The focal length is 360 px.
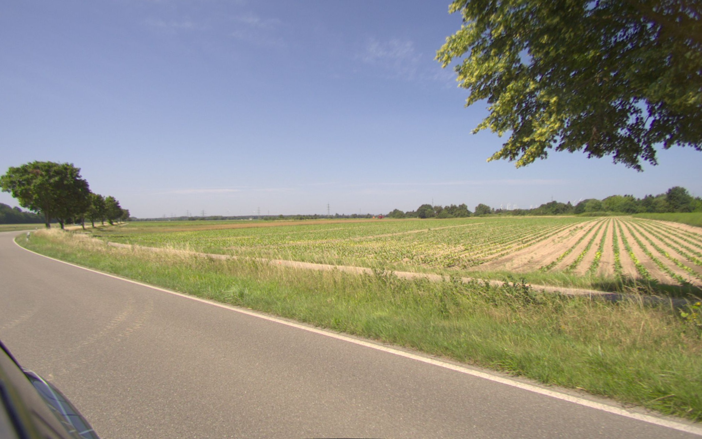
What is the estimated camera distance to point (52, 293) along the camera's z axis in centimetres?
829

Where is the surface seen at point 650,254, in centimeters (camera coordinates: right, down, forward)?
(1736, 203, 2076)

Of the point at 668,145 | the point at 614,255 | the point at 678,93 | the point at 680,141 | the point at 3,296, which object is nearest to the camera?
the point at 678,93

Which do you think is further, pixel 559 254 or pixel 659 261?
pixel 559 254

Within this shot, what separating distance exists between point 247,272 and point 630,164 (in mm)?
9305

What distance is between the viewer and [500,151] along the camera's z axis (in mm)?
6199

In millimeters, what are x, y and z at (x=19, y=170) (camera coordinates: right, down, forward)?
(-44579, -6380, 49860)

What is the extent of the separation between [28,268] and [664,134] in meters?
19.1

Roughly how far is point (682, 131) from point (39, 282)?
14758 millimetres

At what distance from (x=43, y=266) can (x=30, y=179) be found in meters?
47.6

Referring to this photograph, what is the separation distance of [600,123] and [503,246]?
80.1ft

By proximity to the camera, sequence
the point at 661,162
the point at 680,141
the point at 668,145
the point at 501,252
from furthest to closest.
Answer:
the point at 501,252
the point at 661,162
the point at 680,141
the point at 668,145

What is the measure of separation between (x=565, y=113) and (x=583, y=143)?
1442 mm

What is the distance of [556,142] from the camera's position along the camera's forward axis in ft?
19.5

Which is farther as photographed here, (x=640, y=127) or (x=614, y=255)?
(x=614, y=255)

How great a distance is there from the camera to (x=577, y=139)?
6.21 metres

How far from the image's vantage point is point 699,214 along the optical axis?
1718 inches

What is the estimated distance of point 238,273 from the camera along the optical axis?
10570 mm

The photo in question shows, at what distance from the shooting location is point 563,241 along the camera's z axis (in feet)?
107

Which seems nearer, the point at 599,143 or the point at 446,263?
the point at 599,143

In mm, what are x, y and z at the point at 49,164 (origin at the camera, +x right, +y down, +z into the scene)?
(-44479, -7828, 54729)

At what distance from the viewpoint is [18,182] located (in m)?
48.5

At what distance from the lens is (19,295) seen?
316 inches
